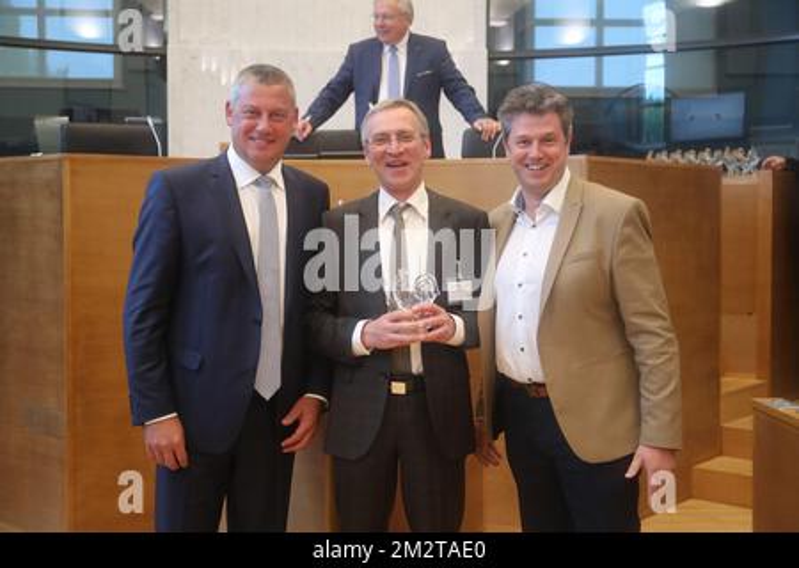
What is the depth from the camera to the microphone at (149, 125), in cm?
465.2
